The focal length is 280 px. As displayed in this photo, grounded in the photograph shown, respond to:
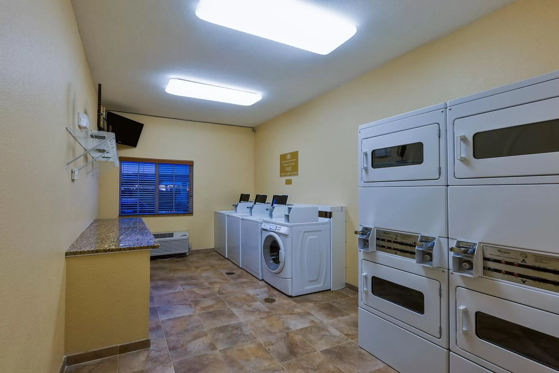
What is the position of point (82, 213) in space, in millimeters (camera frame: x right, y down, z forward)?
(-2085, 284, 3010)

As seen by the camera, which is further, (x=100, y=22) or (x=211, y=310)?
(x=211, y=310)

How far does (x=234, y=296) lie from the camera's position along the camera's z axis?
11.7 ft

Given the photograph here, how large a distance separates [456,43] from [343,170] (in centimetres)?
187

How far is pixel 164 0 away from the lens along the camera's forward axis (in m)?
2.25

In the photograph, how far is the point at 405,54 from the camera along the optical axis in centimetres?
314

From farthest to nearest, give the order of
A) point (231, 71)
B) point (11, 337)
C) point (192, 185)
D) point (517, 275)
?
point (192, 185)
point (231, 71)
point (517, 275)
point (11, 337)

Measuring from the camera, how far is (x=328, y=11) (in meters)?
2.38

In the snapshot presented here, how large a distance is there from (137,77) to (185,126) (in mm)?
2199

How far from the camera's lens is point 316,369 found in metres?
2.12

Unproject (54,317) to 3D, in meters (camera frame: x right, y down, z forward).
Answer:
(-1.40, 0.81, 1.77)

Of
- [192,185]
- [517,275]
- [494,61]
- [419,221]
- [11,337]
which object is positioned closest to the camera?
[11,337]

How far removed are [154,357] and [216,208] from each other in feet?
13.5

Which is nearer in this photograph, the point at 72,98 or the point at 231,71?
the point at 72,98

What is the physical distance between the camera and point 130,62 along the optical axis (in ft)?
10.8

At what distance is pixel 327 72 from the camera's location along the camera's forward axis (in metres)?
3.57

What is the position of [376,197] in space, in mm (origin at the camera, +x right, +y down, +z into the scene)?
(782, 87, 2303)

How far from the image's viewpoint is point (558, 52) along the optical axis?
203 centimetres

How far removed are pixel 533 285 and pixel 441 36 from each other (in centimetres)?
238

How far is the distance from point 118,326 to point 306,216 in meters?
2.33

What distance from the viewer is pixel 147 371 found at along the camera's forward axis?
208 centimetres

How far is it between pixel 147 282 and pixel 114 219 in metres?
2.60

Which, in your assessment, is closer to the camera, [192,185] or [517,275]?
[517,275]
